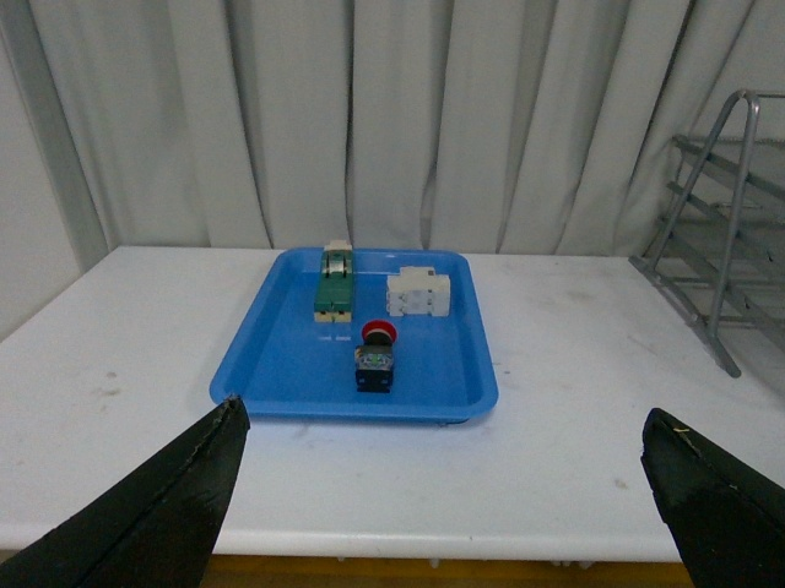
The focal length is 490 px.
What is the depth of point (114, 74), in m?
0.608
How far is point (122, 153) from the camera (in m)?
0.667
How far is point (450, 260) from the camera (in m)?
0.690
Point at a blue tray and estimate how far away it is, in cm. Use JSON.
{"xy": [269, 368], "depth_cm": 51.3}
